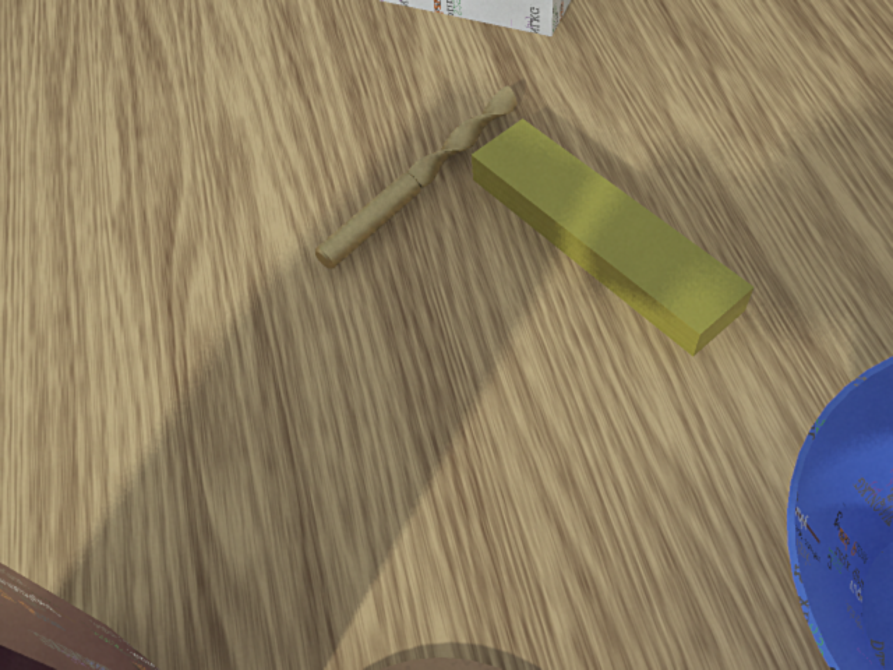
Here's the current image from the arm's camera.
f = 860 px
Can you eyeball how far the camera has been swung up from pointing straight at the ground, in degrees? 32
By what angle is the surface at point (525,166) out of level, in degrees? 0
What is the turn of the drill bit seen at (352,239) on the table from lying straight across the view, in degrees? 48
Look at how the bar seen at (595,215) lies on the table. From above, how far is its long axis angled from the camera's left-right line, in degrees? 49
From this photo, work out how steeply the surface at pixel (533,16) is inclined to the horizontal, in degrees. 90
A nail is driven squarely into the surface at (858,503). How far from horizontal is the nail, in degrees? 31
